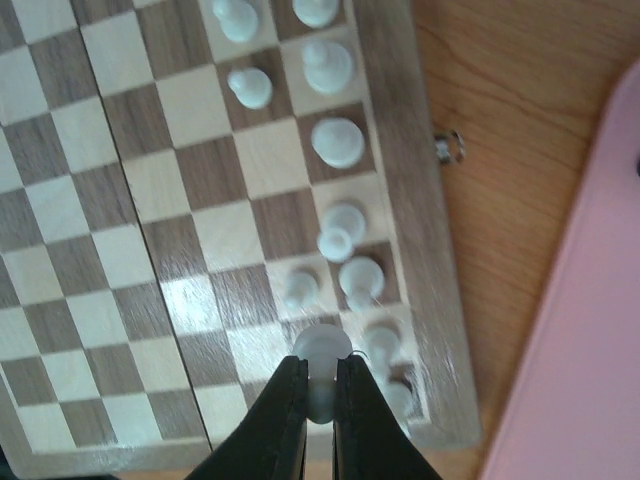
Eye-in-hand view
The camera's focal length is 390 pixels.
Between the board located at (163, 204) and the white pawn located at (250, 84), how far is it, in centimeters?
approx. 7.1 cm
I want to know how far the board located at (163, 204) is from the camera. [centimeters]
approx. 18.8 cm
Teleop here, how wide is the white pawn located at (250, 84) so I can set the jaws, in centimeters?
approx. 1.8 cm
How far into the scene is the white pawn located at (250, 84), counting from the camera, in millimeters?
approx. 165 mm
